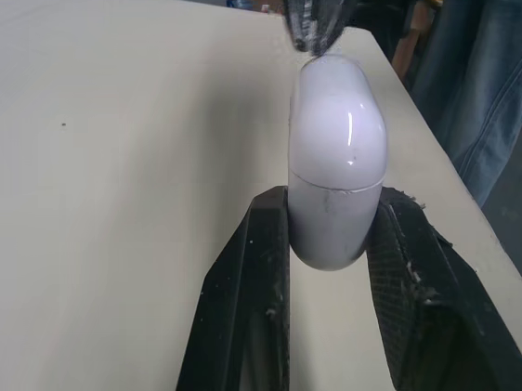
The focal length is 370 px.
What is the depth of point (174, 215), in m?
0.182
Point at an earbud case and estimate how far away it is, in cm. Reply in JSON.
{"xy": [335, 158], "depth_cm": 6.7}
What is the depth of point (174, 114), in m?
0.260
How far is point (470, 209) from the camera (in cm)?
22.6
